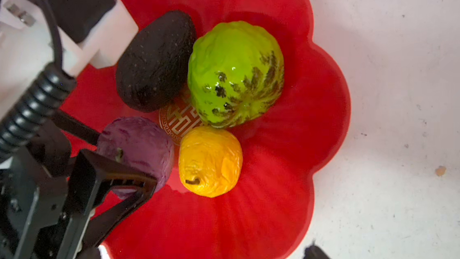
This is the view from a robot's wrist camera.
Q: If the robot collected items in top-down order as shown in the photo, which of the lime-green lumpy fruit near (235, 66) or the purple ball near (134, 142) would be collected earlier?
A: The lime-green lumpy fruit.
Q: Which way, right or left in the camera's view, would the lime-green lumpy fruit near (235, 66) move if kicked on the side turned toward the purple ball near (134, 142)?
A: Right.
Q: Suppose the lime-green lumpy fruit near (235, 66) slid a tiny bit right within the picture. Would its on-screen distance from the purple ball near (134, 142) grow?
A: Yes.
